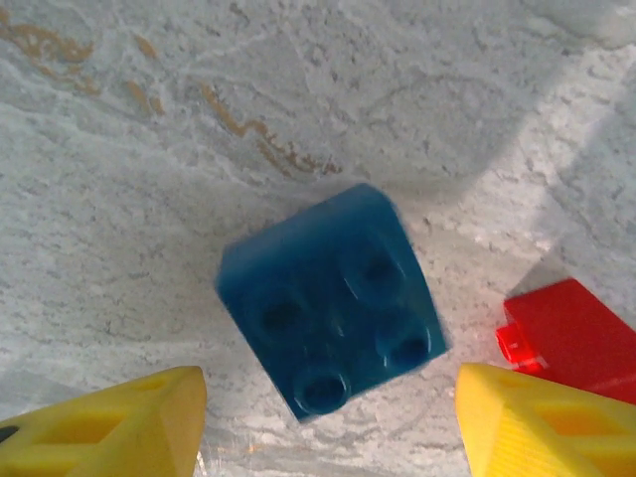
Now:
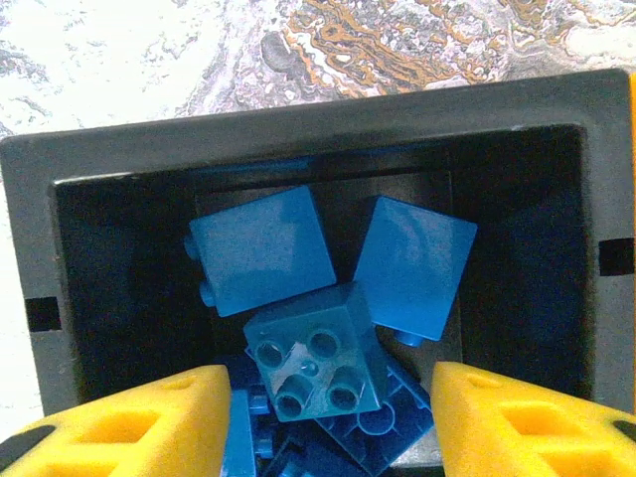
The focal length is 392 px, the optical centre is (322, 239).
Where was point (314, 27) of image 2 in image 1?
out of view
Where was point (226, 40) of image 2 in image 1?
out of view
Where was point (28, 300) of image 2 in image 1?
out of view
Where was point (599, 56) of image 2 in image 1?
out of view
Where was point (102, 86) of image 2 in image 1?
out of view
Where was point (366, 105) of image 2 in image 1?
moved
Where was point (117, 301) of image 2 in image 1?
moved
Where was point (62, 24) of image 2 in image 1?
out of view
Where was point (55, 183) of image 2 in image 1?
out of view
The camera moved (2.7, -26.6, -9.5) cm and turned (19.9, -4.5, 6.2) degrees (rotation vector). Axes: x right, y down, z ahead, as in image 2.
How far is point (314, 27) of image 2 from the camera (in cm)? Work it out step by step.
In image 1: out of view, so can't triangulate
Depth ≈ 14.5 cm
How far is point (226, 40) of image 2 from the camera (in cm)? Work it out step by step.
In image 1: out of view, so can't triangulate
Depth ≈ 14.6 cm
